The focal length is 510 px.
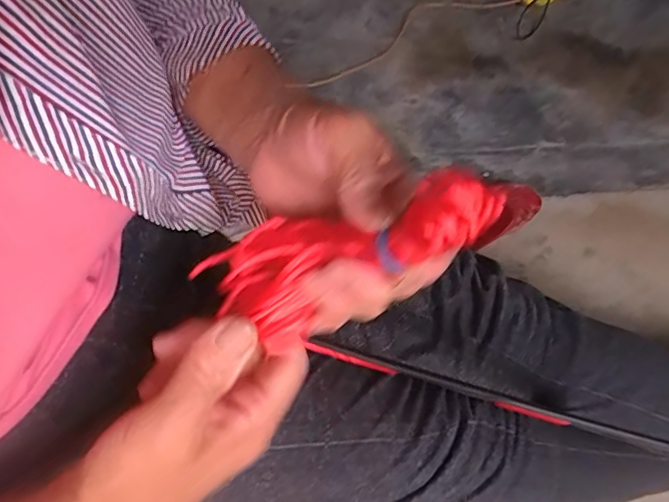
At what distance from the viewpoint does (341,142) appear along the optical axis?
24.5cm

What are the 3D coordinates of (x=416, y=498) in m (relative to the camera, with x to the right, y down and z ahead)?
(0.068, 0.206, 0.422)

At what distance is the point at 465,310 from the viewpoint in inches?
18.03

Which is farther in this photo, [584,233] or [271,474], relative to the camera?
[584,233]

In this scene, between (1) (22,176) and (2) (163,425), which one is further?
(1) (22,176)

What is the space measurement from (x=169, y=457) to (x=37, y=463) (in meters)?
0.121

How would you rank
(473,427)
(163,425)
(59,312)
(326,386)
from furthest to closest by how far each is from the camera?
(473,427)
(326,386)
(59,312)
(163,425)

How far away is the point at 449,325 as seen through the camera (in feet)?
1.494

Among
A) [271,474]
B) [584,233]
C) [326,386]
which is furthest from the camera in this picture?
[584,233]

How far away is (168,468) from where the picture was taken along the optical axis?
223mm

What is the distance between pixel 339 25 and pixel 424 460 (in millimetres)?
1186

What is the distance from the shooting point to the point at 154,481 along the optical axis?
222 millimetres

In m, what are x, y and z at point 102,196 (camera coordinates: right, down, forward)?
(-0.122, -0.029, 0.272)

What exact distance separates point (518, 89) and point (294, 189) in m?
1.061

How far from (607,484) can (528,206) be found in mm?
452

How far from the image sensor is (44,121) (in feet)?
0.807

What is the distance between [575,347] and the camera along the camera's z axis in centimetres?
50.7

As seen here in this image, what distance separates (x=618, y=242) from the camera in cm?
85.1

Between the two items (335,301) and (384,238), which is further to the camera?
(335,301)

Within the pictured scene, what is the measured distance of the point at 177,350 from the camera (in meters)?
0.269

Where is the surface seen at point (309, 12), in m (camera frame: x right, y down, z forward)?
(-0.064, -0.609, 1.306)

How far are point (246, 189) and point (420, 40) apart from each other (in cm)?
105.7

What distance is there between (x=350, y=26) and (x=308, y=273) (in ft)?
4.121
